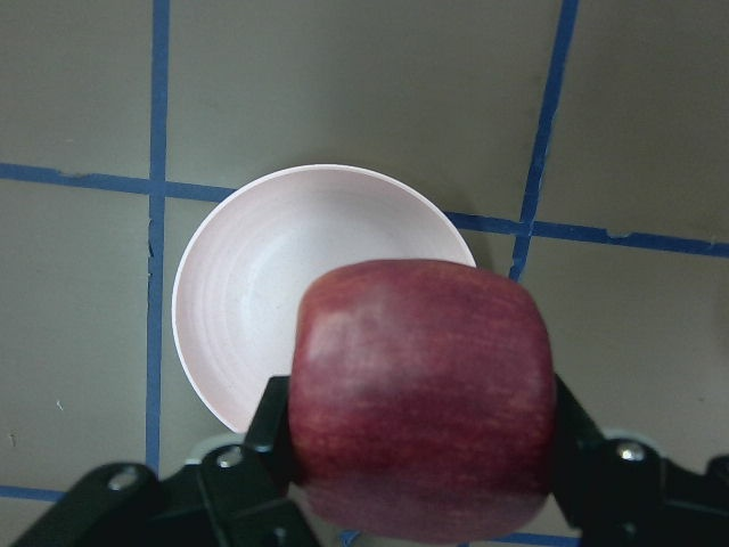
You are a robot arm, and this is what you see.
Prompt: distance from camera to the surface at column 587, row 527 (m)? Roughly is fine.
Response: Estimated at 0.08 m.

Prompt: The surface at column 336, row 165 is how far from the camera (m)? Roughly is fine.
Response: The camera is 0.31 m from the surface at column 336, row 165.

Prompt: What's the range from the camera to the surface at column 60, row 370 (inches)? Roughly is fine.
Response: The camera is 15 in from the surface at column 60, row 370.

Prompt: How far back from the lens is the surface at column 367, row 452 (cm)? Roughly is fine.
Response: Its depth is about 12 cm.

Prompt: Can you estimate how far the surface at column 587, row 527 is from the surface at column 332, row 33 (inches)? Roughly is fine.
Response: 12 in

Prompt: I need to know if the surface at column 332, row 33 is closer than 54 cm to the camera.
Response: Yes

